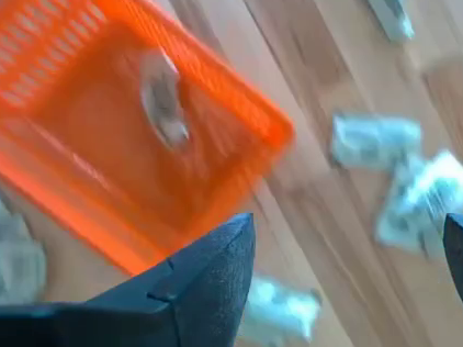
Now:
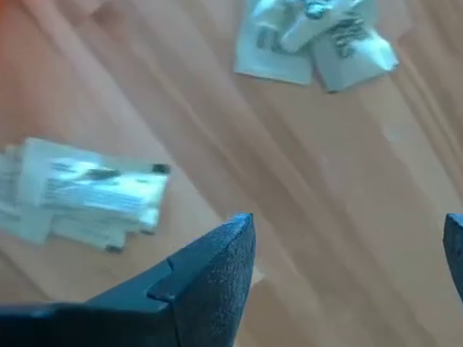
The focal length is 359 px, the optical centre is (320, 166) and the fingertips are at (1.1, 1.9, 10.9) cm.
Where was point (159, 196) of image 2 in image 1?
[314, 320]
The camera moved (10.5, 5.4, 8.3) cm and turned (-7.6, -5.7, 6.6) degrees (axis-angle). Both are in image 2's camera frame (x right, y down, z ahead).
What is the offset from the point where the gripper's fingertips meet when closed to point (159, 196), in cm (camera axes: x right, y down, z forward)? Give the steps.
Match in image 1: (314, 320)
Lens distortion: small
Without the rotation = (314, 320) rotated by (7.6, 5.7, -6.6) degrees = (364, 265)
Parallax in x = 364 - 159 = 205 px
Pixels from centre = 364 - 320 = 44 px
Depth = (focal length * move right - pixels from centre * move ahead) / parallax = (359 * 10.5 - 44 * 8.3) / 205 = (3769.5 - 365.2) / 205 = 3404.3 / 205 = 16.6 cm
Right of the camera = (x - centre x) * depth / focal length = (159 - 320) * 16.6 / 359 = -7.4 cm
Down from the camera = (y - centre y) * depth / focal length = (196 - 166) * 16.6 / 359 = 1.4 cm
Offset = (right, down, depth) - fingertips = (-7.4, 1.4, 16.6) - (1.1, 1.9, 10.9) = (-8.5, -0.5, 5.7) cm
Would closing now pinch that exact spot? no
